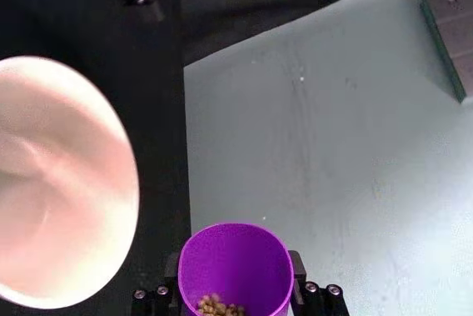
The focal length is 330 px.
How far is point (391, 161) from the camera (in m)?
0.663
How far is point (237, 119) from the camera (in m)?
0.830
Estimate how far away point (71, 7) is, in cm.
33.4
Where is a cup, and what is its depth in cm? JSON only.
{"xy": [42, 191], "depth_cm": 23.9}
